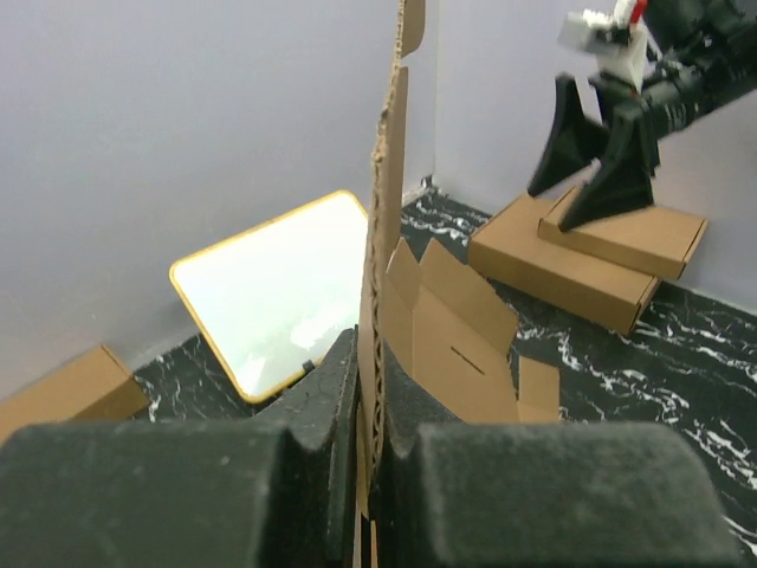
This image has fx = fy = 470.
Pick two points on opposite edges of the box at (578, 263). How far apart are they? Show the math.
True size: about 26.4 cm
Edge pixels: (485, 223), (652, 295)
Size in the image = sqrt((652 - 485)^2 + (295 - 223)^2) = 182 px
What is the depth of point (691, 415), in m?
0.535
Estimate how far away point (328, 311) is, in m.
0.635
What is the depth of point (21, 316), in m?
0.546
